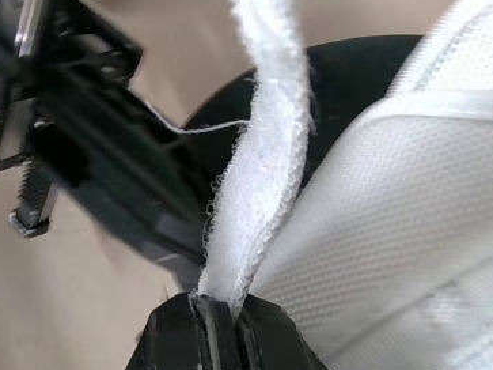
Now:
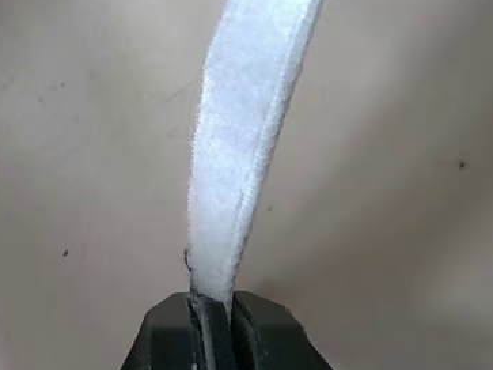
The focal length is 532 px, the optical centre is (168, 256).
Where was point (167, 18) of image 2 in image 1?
[122, 337]
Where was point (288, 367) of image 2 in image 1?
on the gripper
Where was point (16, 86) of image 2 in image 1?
[8, 324]
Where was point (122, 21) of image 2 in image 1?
[91, 319]
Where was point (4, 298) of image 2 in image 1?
out of view
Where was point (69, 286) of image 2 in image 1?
out of view
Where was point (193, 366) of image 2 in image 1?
on the gripper
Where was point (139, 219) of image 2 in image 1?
out of view
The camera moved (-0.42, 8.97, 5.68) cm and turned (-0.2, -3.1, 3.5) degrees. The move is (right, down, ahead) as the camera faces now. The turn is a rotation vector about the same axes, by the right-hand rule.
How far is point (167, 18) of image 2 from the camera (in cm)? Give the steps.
Match in image 1: (122, 337)
Lens distortion: small
Corrected for the turn = (122, 337) rotated by (0.2, 3.1, -3.5) degrees = (156, 337)
Shift in y = 337 - 18 = 319 px
Pixels from centre = 337 - 256 = 81 px
Depth = (focal length · move down - pixels from centre · move ahead) / shift = (532 · 8.97 - 81 · 5.68) / 319 = (4772.04 - 460.08) / 319 = 4311.96 / 319 = 13.5 cm
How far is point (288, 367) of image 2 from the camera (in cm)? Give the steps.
Match in image 1: it moves with the camera, so can't triangulate
Depth ≈ 6.9 cm
